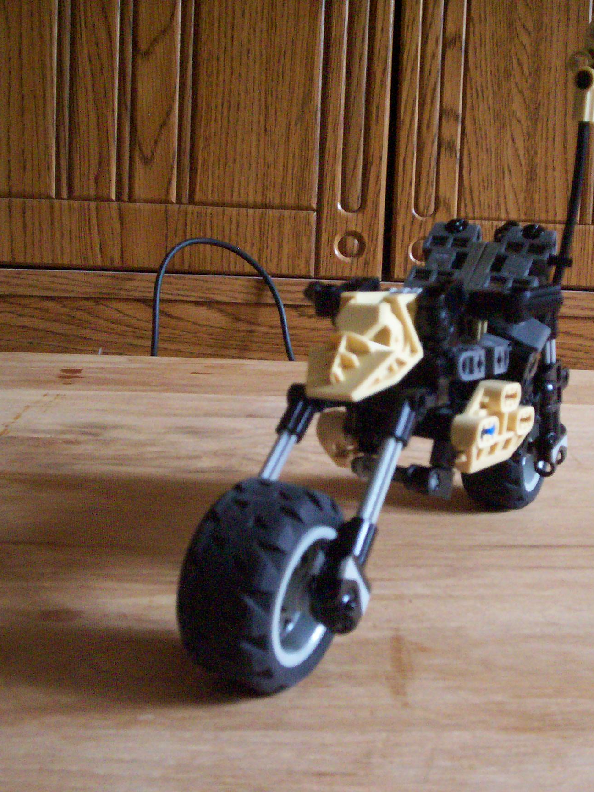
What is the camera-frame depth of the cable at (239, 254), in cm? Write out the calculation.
Opposite edges: (152, 302), (283, 303)
Physical size across the view ≈ 11.6 cm
Size in the image = √((283 − 152)² + (303 − 302)²) = 131 px
Focal length ≈ 1100 px
Distance = focal length × physical size ÷ size in the image = 1100 × 11.6 ÷ 131 = 97.4 cm
